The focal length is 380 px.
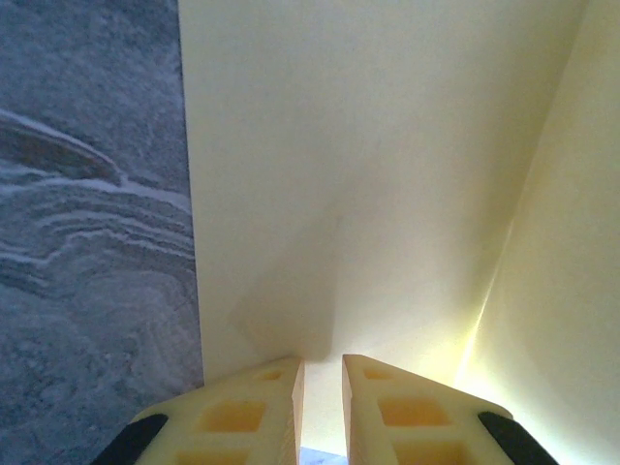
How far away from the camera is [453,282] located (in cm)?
9.3

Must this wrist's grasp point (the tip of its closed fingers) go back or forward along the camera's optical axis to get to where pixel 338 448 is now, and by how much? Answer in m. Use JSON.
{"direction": "forward", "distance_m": 0.026}

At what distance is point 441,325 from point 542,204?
0.040 m

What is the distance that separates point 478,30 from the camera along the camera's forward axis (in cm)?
6.4

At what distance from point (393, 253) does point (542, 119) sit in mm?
41

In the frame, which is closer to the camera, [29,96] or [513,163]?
[29,96]

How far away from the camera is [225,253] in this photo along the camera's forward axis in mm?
65

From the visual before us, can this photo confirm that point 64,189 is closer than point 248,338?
Yes

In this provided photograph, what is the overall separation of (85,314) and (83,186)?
0.021 metres

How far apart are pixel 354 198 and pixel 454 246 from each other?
3.1cm

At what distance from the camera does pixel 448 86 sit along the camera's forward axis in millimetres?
67

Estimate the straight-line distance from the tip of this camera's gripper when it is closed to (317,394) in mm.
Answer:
9

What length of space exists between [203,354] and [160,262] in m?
0.024

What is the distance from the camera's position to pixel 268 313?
76 mm

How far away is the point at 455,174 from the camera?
0.253 ft

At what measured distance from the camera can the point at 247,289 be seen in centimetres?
7.1

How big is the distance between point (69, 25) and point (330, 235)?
1.94 inches

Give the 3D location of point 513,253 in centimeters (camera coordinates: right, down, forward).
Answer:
(4.7, 0.5, 8.9)

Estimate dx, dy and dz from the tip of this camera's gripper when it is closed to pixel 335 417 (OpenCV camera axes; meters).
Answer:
(0.005, 0.018, 0.015)

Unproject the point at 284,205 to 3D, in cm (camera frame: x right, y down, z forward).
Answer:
(-0.5, -0.5, 6.6)

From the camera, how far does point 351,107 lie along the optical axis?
6.2cm

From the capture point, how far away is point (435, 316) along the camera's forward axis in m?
0.097

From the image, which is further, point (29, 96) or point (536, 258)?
point (536, 258)

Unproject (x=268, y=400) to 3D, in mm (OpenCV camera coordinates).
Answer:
(-8, 30, 68)

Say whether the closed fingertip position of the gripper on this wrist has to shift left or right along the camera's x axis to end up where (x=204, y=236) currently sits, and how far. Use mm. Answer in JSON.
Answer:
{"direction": "left", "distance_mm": 19}
